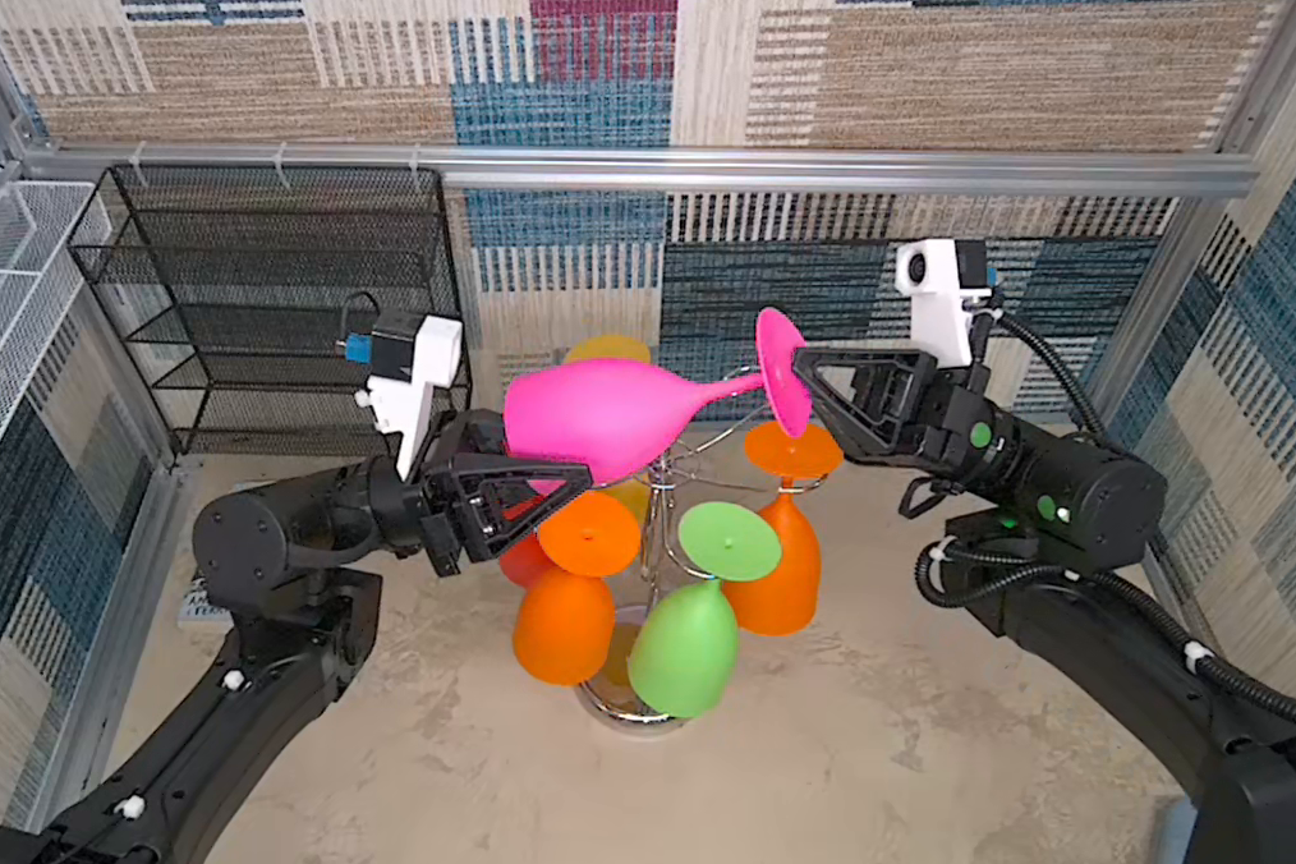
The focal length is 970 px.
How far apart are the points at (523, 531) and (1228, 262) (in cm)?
87.5
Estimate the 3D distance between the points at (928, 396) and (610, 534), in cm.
23.9
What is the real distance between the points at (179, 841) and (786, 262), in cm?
88.6
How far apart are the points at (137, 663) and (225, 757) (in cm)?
60.2
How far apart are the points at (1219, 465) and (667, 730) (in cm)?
65.3
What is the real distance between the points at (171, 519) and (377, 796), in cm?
47.3
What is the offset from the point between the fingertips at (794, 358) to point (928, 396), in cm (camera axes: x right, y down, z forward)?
8.0, 2.3, -0.2
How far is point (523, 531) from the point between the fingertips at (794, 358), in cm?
19.3
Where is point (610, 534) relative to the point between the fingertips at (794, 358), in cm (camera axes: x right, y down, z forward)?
-10.9, 10.8, 11.9
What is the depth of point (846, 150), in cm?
99.2
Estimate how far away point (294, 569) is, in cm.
54.0
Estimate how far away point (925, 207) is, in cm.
104.8
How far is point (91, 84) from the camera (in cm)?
91.0
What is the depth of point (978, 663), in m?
1.018
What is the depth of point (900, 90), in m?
0.942
